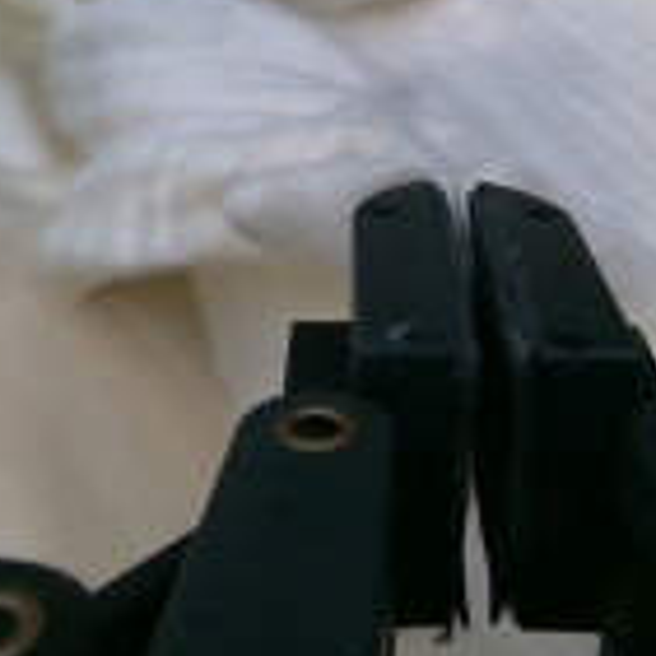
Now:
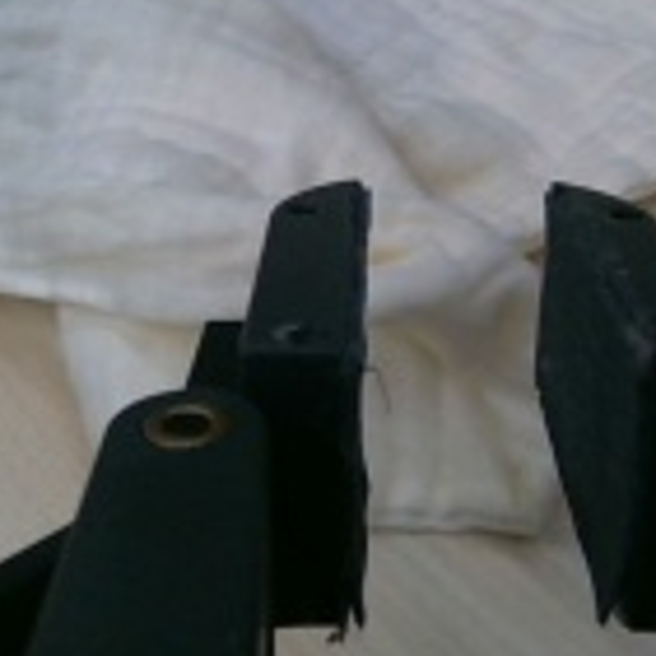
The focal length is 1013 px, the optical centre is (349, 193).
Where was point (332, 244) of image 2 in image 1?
on the gripper
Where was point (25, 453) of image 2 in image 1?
hidden
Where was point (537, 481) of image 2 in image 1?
out of view
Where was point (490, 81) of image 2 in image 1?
out of view
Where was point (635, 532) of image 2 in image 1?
on the gripper
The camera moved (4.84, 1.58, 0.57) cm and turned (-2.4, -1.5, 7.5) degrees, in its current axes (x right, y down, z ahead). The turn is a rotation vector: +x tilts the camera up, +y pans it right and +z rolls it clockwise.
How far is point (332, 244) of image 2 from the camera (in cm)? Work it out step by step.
In image 1: it moves with the camera, so can't triangulate
Depth by eye ≈ 8.8 cm
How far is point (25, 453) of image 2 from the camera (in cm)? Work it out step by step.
In image 1: hidden, so can't triangulate
Depth by eye ≈ 16.7 cm
